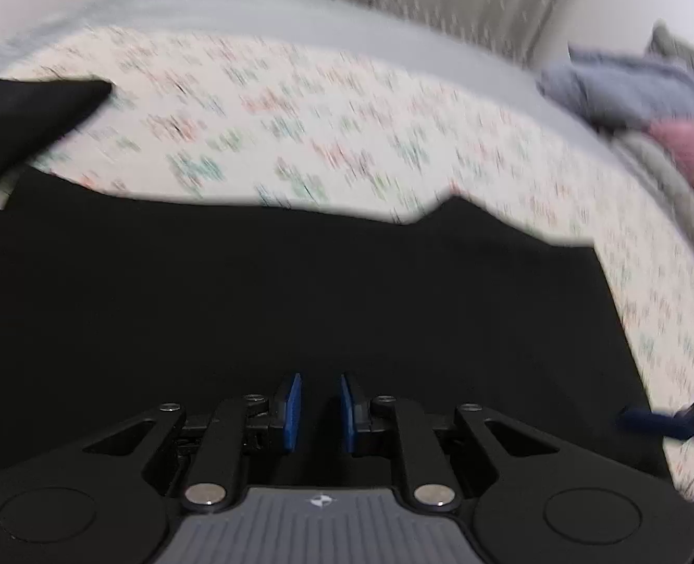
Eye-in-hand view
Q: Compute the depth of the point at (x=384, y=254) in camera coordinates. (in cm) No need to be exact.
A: Looks like 24 centimeters.
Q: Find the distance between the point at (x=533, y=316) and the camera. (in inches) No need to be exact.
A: 10 inches from the camera.
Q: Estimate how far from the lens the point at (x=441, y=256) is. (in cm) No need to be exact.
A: Its depth is about 26 centimeters.
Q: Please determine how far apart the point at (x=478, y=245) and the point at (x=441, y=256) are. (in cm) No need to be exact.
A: roughly 4 centimeters
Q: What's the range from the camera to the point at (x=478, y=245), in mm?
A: Somewhere near 275 millimeters.
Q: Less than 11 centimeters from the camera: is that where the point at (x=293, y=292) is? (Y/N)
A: N
